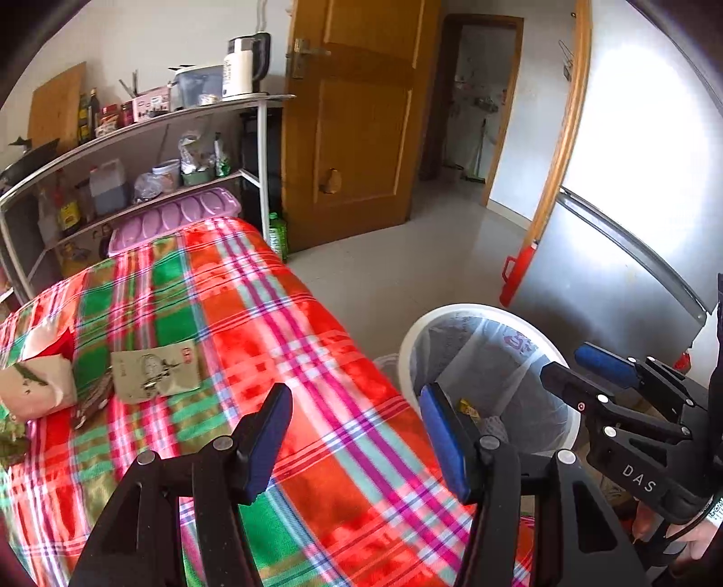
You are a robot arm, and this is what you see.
<question>Depth reading at the pale paper packet at pixel 155,377? Tell me briefly.</question>
<answer>The camera is 0.177m from the pale paper packet at pixel 155,377.</answer>
<question>Between the plaid tablecloth at pixel 279,316 and the pale paper packet at pixel 155,377, what's the distance? Tell me briefly.</question>
<answer>Looks like 0.125m.</answer>
<question>How do the spot at 314,489 and the spot at 559,445 compare, which is closer to the camera? Tell me briefly.</question>
<answer>The spot at 314,489 is in front.</answer>
<question>Guess how far the spot at 284,244 is from the lens. Tell me briefly.</question>
<answer>It's about 1.138m away.</answer>
<question>Could you estimate how far the spot at 265,136 is from the camera? Tell me briefly.</question>
<answer>The camera is 0.750m from the spot at 265,136.</answer>
<question>The plaid tablecloth at pixel 279,316 — depth? Tell me briefly.</question>
<answer>I'd say 0.246m.</answer>
<question>From the camera's viewpoint, is the spot at 408,337 closer in than the spot at 523,175? Reply YES or NO.</question>
<answer>YES</answer>
